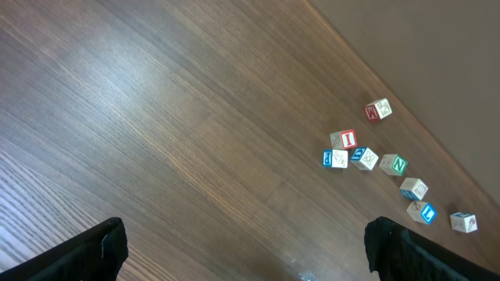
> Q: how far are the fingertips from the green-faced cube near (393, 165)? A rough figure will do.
About 45 centimeters
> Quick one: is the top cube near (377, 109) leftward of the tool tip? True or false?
False
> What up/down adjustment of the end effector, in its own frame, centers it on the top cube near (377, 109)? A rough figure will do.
8 centimeters down
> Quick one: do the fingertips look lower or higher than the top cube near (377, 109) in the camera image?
Lower
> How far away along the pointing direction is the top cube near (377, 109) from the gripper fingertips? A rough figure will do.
About 37 centimeters
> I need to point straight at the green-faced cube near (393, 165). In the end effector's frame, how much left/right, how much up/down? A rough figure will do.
26 centimeters to the right / 17 centimeters down
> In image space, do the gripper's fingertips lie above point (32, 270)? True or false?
True
